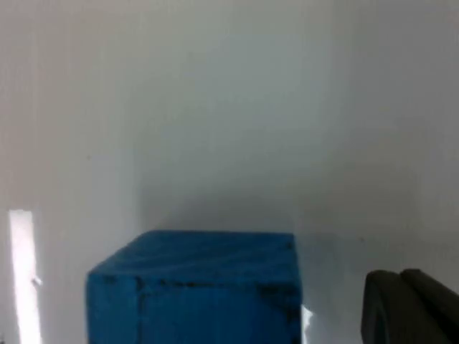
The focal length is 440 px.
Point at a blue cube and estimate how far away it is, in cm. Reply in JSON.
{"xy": [201, 287], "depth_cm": 10.4}
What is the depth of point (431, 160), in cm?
14.2
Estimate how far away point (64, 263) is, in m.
0.17
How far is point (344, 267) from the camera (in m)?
0.15
